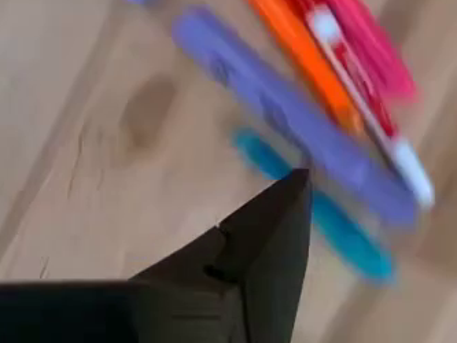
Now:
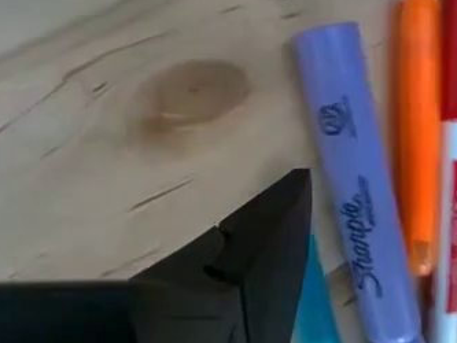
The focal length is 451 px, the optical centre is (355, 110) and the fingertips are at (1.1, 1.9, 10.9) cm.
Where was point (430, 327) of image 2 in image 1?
[391, 161]
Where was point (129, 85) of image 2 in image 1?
[114, 125]
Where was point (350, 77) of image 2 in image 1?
[213, 37]
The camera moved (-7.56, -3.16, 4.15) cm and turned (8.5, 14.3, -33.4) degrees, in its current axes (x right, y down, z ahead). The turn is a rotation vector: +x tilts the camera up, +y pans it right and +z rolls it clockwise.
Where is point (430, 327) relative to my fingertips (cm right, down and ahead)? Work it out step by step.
In image 1: (391, 161)
Lens distortion: small
With the camera's turn undone = (391, 161) rotated by (-8.5, -14.3, 33.4) degrees = (227, 208)
Shift in x = 227 - 430 = -203 px
Pixels from centre = 227 - 355 = -128 px
Depth = (focal length × move right - pixels from centre × move ahead) / shift = (451 × (-7.56) - (-128) × 4.15) / (-203) = (-3409.56 - (-531.2)) / (-203) = -2878.36 / (-203) = 14.2 cm
Right of the camera = (x - centre x) × depth / focal length = (430 - 355) × 14.2 / 451 = 2.4 cm
Down from the camera = (y - centre y) × depth / focal length = (327 - 110) × 14.2 / 451 = 6.8 cm
From the fingertips = (right, down, depth) - fingertips = (2.4, 6.8, 14.2) - (1.1, 1.9, 10.9) = (1.3, 4.9, 3.3) cm
Between the fingers? no
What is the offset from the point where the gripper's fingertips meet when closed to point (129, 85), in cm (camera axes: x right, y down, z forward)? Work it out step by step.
In image 1: (114, 125)
Lens distortion: small
With the camera's turn undone = (114, 125) rotated by (-8.5, -14.3, 33.4) degrees = (-28, 2)
Shift in x = -28 - 129 = -157 px
Pixels from centre = -28 - 355 = -383 px
Depth = (focal length × move right - pixels from centre × move ahead) / shift = (451 × (-7.56) - (-383) × 4.15) / (-157) = (-3409.56 - (-1589.45)) / (-157) = -1820.11 / (-157) = 11.6 cm
Right of the camera = (x - centre x) × depth / focal length = (129 - 355) × 11.6 / 451 = -5.8 cm
Down from the camera = (y - centre y) × depth / focal length = (85 - 110) × 11.6 / 451 = -0.6 cm
From the fingertips = (right, down, depth) - fingertips = (-5.8, -0.6, 11.6) - (1.1, 1.9, 10.9) = (-6.9, -2.5, 0.7) cm
Between the fingers? no
